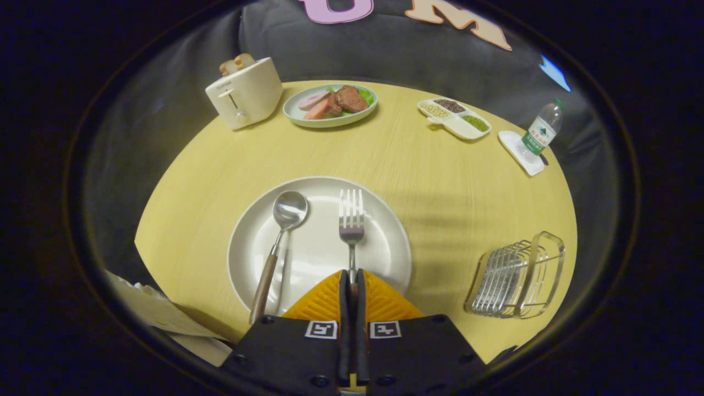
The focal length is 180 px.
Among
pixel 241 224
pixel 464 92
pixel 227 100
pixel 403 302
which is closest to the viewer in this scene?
pixel 403 302

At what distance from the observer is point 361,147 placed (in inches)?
11.73

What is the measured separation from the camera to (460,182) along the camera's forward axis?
0.832ft

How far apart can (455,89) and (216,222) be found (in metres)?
0.769

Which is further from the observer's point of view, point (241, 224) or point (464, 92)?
point (464, 92)

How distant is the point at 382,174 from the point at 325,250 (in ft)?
0.496

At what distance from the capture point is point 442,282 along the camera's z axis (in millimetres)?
187

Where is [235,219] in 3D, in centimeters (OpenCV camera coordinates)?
(-18.7, 2.5, 23.7)

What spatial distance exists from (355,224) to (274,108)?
0.414 meters

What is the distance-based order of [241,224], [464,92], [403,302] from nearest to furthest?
[403,302]
[241,224]
[464,92]

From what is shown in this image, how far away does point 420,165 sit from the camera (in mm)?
273

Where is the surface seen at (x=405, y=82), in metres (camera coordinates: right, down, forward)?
(0.176, -0.496, 0.472)

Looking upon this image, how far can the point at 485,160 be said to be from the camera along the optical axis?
0.272m

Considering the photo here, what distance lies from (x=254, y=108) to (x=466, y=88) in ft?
2.100

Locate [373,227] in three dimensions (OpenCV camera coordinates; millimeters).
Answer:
(21, 31, 215)

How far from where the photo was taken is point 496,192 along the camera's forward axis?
240 mm

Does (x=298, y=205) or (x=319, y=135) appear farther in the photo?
(x=319, y=135)

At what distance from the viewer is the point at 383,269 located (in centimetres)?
19.0

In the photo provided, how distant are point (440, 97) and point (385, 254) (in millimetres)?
534

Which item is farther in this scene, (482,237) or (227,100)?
(227,100)

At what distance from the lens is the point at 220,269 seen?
196 millimetres

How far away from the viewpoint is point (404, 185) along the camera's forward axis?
0.844 feet

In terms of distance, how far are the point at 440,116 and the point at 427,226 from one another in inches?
11.34
